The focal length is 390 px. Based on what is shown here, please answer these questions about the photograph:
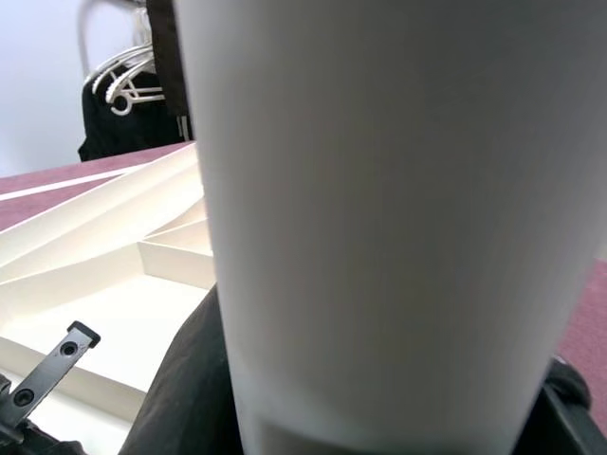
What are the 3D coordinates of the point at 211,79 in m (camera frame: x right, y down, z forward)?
(-0.015, -0.023, 0.062)

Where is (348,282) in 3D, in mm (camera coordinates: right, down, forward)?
(7, 9, 60)

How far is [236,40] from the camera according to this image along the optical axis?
0.190ft

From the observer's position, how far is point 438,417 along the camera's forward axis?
0.221 ft

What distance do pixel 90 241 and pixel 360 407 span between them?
0.355m

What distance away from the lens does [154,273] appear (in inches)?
12.66

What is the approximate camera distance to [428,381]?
65mm

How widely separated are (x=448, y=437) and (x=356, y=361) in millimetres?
26

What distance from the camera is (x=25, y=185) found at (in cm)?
60.6

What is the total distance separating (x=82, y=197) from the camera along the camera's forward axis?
0.395 m

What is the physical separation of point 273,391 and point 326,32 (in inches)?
2.42

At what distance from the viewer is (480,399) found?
0.066 metres

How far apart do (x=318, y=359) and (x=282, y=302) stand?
0.47 inches

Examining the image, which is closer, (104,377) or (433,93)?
(433,93)

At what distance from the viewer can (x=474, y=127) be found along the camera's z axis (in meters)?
0.055

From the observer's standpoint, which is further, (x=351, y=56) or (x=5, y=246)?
(x=5, y=246)

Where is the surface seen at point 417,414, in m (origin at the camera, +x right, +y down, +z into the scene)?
(0.020, 0.034, 0.067)

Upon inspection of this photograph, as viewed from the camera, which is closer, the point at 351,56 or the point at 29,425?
the point at 351,56

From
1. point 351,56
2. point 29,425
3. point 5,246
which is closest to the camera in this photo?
point 351,56

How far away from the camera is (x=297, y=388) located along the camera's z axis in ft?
0.230

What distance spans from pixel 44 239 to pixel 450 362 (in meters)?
0.397

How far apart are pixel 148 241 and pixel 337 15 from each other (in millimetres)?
317

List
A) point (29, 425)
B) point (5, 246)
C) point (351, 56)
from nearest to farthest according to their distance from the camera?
point (351, 56), point (29, 425), point (5, 246)
